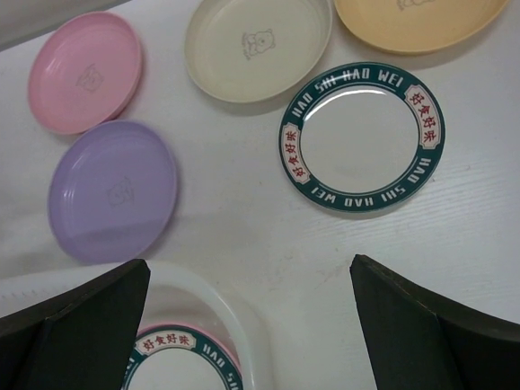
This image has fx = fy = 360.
- Is the gripper going to be short of the orange-yellow plate located at column 412, row 27 even after moving 0.15 m in the direction it points?
= Yes.
- How far is it, along the gripper's heading, from the fingertips to the purple plate located at column 114, row 181? Use meters. Number only.
= 0.274
- How far do the fingertips need to slide left or right to match up with the orange-yellow plate located at column 412, row 27? Use meters.
= right by 0.187
- how much left or right till im lined up with the purple plate located at column 114, row 181
Use meters.
= left by 0.197
